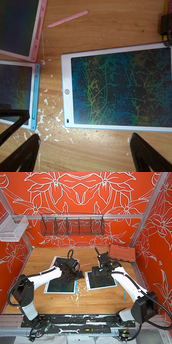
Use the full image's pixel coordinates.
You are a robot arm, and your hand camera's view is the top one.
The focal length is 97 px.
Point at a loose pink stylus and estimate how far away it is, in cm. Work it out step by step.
Pixel: (68, 18)
Opposite edges: (47, 27), (88, 10)
Span in the image = √((88 - 47)² + (27 - 10)²) = 44 px
Physical span ≈ 12.3 cm
Depth = focal length × physical span / span in the image = 97 × 12.3 / 44 = 27.1 cm
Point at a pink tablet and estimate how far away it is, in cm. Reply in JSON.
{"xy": [5, 26], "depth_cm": 30.8}
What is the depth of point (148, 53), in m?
0.222
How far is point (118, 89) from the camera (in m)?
0.238
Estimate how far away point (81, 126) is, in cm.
25.9
